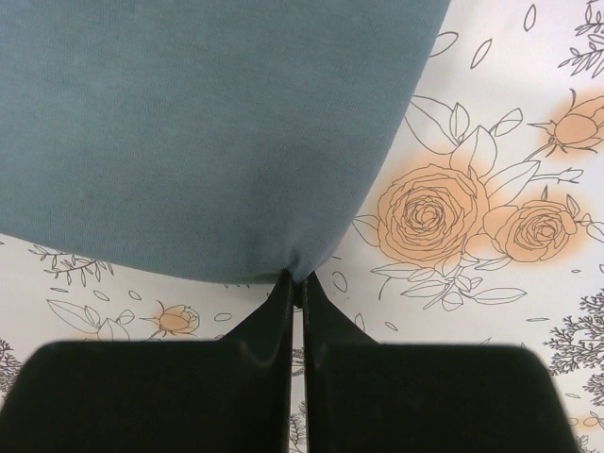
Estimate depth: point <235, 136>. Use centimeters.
Somewhere near 12.6 cm.
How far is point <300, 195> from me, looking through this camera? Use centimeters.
I'd say 13.4 cm.
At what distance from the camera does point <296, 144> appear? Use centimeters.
Estimated at 12.6 cm.
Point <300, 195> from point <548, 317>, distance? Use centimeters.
Around 11.8 cm, point to point.
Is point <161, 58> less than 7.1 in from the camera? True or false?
True
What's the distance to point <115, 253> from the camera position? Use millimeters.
Around 147 mm.
